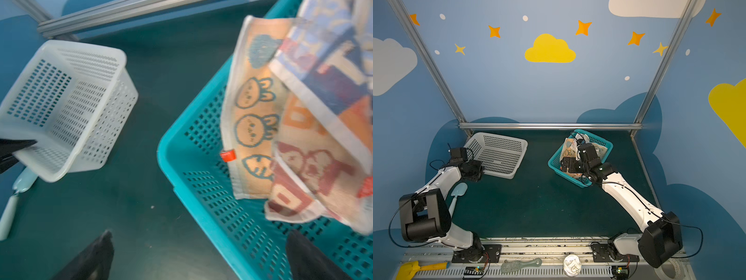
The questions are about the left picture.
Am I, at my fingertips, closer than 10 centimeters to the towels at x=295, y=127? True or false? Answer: False.
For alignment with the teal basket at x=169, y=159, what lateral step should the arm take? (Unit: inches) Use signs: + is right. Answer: -1.3
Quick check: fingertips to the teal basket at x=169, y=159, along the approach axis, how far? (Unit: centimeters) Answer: 14.1
